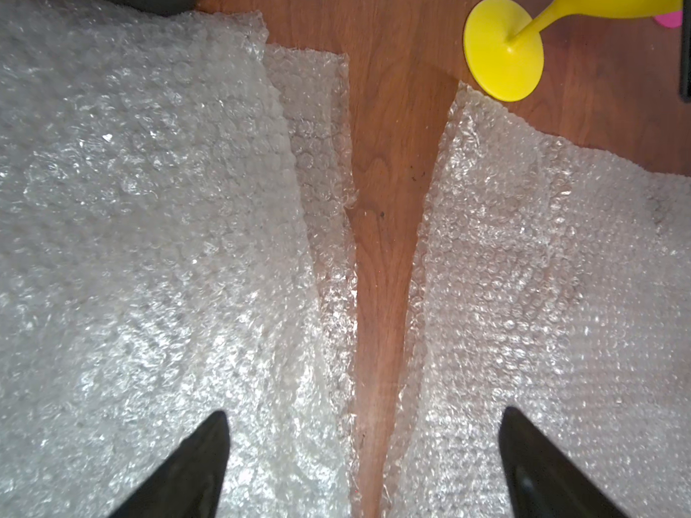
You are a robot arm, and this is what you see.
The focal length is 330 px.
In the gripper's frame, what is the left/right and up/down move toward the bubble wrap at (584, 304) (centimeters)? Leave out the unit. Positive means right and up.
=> 17.7, -8.7
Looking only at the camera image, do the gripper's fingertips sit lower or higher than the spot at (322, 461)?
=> higher
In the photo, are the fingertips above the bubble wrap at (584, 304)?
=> no
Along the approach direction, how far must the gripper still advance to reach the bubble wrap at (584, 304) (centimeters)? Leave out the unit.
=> 15.4
